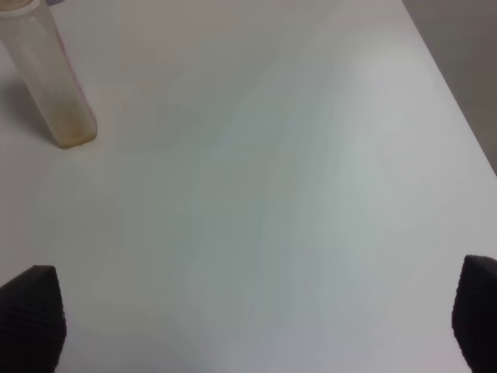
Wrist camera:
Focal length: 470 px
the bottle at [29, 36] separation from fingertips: 33 cm
